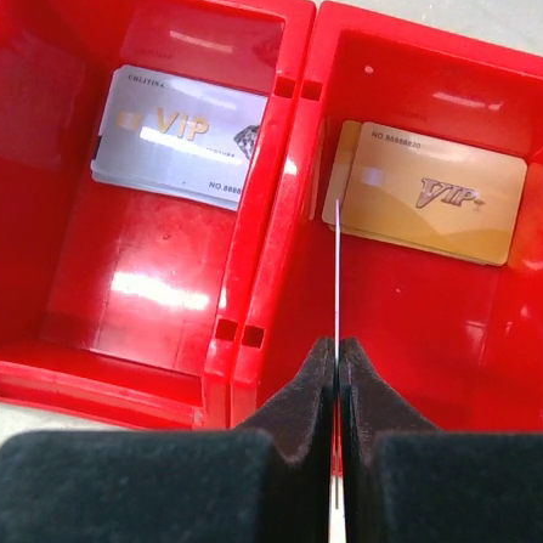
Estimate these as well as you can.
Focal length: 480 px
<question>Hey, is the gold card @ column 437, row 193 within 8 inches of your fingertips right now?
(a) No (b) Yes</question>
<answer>b</answer>
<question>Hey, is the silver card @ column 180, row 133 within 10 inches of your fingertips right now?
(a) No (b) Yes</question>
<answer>b</answer>
